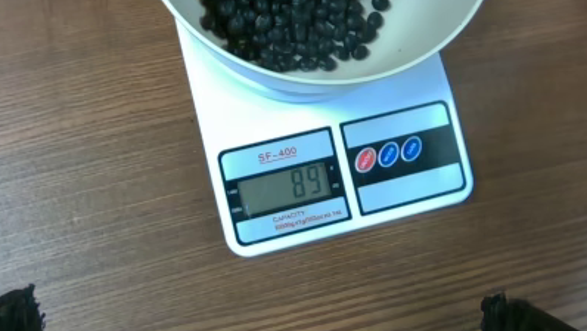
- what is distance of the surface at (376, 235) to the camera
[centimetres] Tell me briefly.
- The surface at (376, 235) sits 29.8cm from the camera.
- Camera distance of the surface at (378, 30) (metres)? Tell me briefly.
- The surface at (378, 30) has a depth from the camera of 0.273m.
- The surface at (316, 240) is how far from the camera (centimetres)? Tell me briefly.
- From where the picture was taken, the surface at (316, 240) is about 29.3cm away.
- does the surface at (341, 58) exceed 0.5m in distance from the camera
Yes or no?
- No.
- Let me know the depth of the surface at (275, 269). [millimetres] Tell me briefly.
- From the viewpoint of this photo, the surface at (275, 269) is 288mm away.
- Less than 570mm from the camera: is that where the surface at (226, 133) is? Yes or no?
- Yes.
